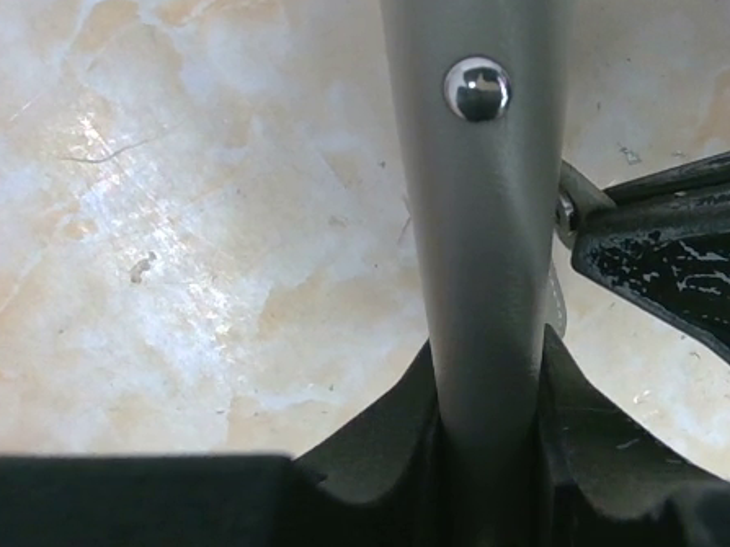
Find the distance between point (x=15, y=167) and the camera. I need it in inches. Format: JSON
Answer: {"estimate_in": 6.4}
distance camera point (x=449, y=252)
I need it in inches. Format: JSON
Answer: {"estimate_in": 3.1}
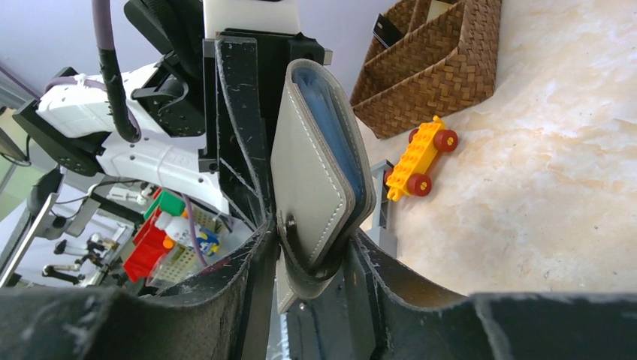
Find the distance between point (x=519, y=207) and the camera. I need it in inches. Format: JSON
Answer: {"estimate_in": 11.6}
distance camera point (x=292, y=268)
I need it in inches. Format: JSON
Answer: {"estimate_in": 5.4}
